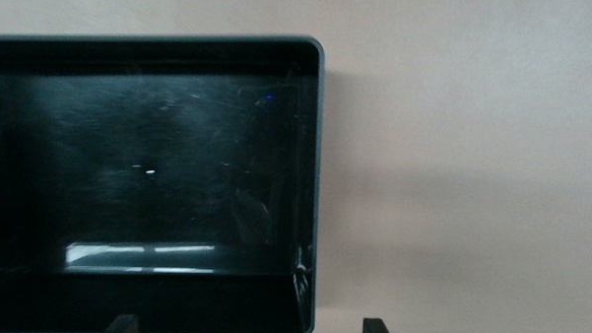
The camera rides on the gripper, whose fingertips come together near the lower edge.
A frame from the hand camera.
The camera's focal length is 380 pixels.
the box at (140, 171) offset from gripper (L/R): left: 0.127 meters
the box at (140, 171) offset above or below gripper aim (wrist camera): up: 0.051 meters
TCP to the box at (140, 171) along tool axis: 0.228 meters
